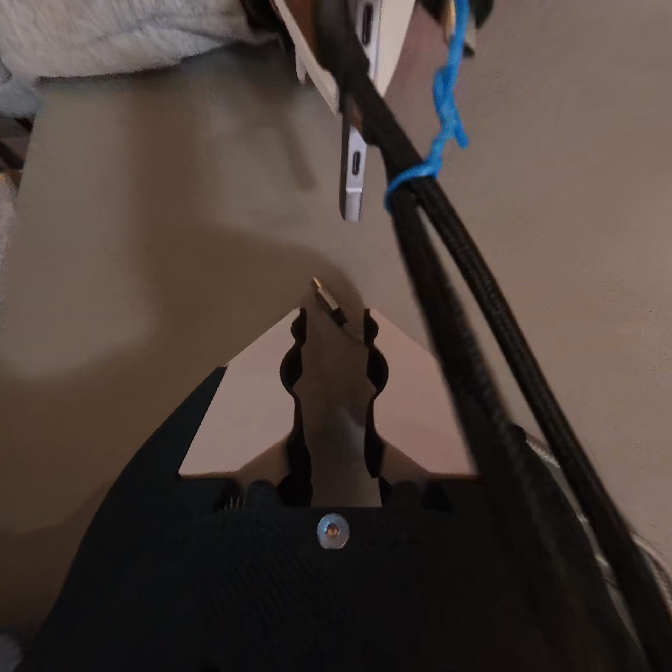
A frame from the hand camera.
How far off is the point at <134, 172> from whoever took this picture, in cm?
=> about 18.4 centimeters
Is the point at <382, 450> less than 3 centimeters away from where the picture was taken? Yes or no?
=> no
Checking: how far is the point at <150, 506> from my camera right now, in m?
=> about 0.058 meters
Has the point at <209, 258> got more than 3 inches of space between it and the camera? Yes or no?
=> yes
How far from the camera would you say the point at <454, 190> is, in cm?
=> about 17.8 centimeters
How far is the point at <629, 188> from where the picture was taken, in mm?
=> about 177 millimeters
